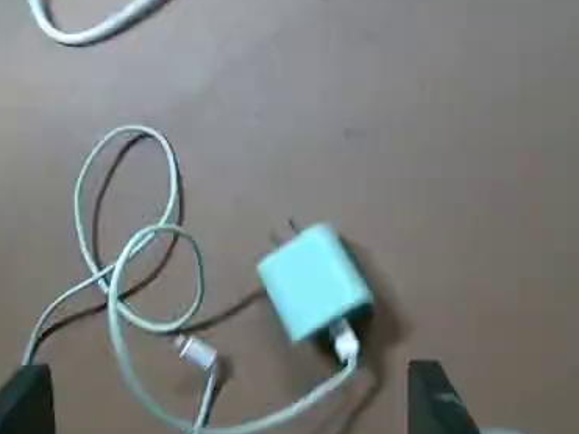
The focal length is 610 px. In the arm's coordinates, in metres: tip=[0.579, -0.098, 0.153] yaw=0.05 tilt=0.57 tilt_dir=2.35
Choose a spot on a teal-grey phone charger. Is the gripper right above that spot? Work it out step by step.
Teal-grey phone charger: pixel (314, 281)
Spot straight below the gripper: (377, 353)
Offset right in the image ≈ -0.021 m
Offset up in the image ≈ 0.033 m
Image right, in the arm's axes = (cos(yaw), sin(yaw)) = (cos(0.05), sin(0.05)) = (0.999, 0.050)
Image up, in the arm's axes = (-sin(yaw), cos(yaw)) = (-0.050, 0.999)
Move = offset right × image right + offset up × image up = -0.021 × (0.999, 0.050) + 0.033 × (-0.050, 0.999) = (-0.023, 0.032) m
New position = tip + move = (0.579, -0.098) + (-0.023, 0.032) = (0.556, -0.066) m
Distance to move = √((-0.023)² + 0.032²) = 0.039 m
Lined up (within 0.02 m)? 0.039 ≥ 0.02, so no
